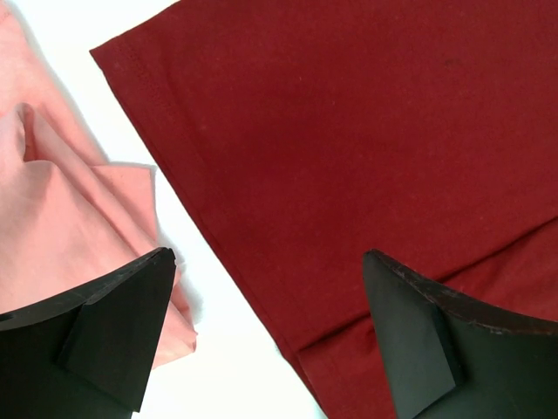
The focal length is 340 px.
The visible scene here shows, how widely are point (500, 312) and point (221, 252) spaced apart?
0.212 metres

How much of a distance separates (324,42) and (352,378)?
274mm

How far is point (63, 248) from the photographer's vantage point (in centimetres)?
21.6

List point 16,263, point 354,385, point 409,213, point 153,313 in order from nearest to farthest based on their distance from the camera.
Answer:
point 153,313
point 16,263
point 409,213
point 354,385

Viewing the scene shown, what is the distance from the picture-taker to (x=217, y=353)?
28.7 cm

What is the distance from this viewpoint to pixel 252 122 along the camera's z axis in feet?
0.796

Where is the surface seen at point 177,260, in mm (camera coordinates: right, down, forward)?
(-80, 36, 263)

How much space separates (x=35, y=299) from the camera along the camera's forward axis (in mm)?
223

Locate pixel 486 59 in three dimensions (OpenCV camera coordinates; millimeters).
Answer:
(151, -113, 248)

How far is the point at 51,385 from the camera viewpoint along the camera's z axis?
7.0cm

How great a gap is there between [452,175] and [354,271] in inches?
4.27

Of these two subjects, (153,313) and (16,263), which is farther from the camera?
(16,263)

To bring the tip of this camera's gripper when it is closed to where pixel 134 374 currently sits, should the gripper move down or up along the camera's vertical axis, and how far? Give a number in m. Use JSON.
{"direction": "down", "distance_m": 0.035}

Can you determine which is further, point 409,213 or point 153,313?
point 409,213

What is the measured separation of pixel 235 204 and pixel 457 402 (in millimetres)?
204

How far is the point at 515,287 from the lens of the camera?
0.966 ft

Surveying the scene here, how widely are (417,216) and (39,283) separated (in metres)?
0.275

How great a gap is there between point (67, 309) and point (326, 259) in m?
0.213

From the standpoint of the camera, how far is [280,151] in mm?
250

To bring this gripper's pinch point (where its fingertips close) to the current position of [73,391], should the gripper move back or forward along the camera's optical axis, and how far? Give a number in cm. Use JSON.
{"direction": "back", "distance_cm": 7.3}

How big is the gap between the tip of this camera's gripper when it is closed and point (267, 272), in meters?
0.126

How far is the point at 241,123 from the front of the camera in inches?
9.53

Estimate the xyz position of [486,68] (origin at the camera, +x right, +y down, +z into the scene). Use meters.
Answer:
(0.151, -0.108, 0.249)

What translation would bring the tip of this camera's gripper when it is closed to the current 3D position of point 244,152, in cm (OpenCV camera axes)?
(-2.1, -6.1, 9.8)

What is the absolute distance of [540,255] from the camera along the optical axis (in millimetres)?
290

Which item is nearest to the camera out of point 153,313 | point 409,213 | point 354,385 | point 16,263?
point 153,313

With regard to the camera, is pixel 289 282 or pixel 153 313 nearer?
pixel 153 313
